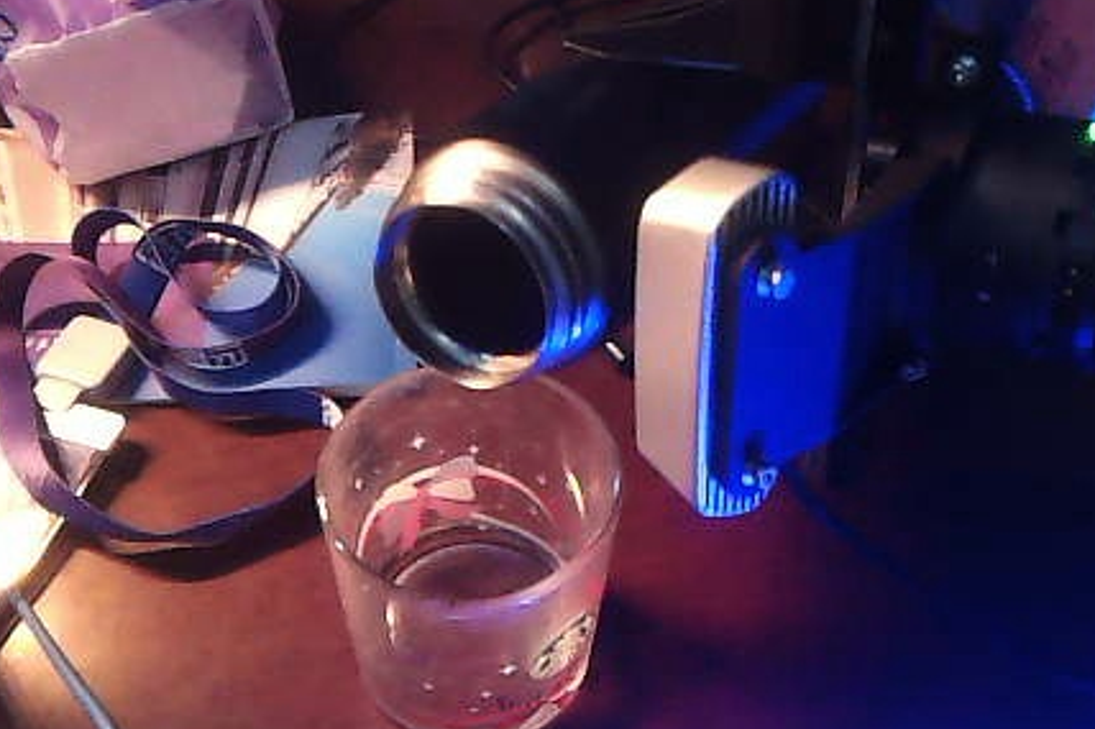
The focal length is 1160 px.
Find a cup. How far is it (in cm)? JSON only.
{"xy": [469, 502], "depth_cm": 36.0}
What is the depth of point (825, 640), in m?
0.38
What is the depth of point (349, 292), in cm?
44.4
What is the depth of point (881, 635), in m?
0.38
